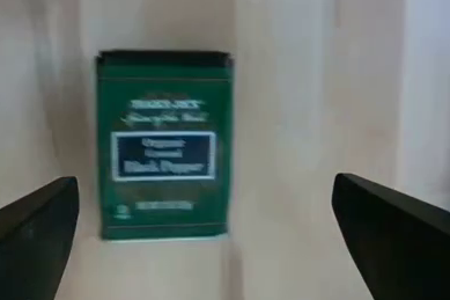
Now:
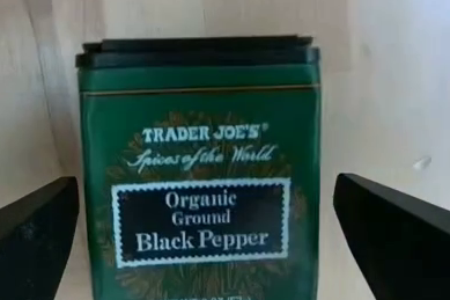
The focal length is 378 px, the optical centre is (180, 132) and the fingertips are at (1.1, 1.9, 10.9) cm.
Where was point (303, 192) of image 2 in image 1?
[222, 140]
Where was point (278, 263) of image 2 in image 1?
[207, 182]
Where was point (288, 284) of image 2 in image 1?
[213, 194]
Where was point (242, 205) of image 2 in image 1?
[187, 147]
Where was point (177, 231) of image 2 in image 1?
[149, 160]
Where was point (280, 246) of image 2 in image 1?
[208, 171]
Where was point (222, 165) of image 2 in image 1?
[176, 122]
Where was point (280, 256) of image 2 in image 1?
[208, 177]
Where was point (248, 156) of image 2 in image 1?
[191, 118]
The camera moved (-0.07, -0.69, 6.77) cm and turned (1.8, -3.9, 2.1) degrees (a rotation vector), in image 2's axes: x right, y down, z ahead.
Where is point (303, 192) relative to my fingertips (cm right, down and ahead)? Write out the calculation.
Same point in image 1: (222, 140)
Lens distortion: small
Without the rotation = (222, 140) rotated by (-1.8, 3.9, -2.1) degrees = (249, 150)
Parallax in x = 249 - 303 = -54 px
Pixels from centre = 249 - 180 = 69 px
Depth = (focal length · move right - pixels from centre · move ahead) / parallax = (378 · (-0.07) - 69 · 6.77) / (-54) = (-26.46 - 467.13) / (-54) = -493.59 / (-54) = 9.1 cm
Right of the camera = (x - centre x) · depth / focal length = (303 - 180) · 9.1 / 378 = 3.0 cm
Down from the camera = (y - centre y) · depth / focal length = (192 - 132) · 9.1 / 378 = 1.4 cm
Offset = (right, down, depth) - fingertips = (3.0, 1.4, 9.1) - (1.1, 1.9, 10.9) = (1.9, -0.5, -1.8) cm
Between the fingers? yes
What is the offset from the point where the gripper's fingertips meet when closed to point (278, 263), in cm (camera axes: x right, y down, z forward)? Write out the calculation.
Same point in image 1: (207, 182)
Lens distortion: small
Without the rotation = (207, 182) rotated by (-1.8, 3.9, -2.1) degrees = (235, 193)
Parallax in y = 193 - 263 = -70 px
Pixels from centre = 193 - 132 = 61 px
Depth = (focal length · move down - pixels from centre · move ahead) / parallax = (378 · (-0.69) - 61 · 6.77) / (-70) = (-260.82 - 412.97) / (-70) = -673.79 / (-70) = 9.6 cm
Right of the camera = (x - centre x) · depth / focal length = (278 - 180) · 9.6 / 378 = 2.5 cm
Down from the camera = (y - centre y) · depth / focal length = (263 - 132) · 9.6 / 378 = 3.3 cm
Offset = (right, down, depth) - fingertips = (2.5, 3.3, 9.6) - (1.1, 1.9, 10.9) = (1.4, 1.4, -1.3) cm
Between the fingers? yes
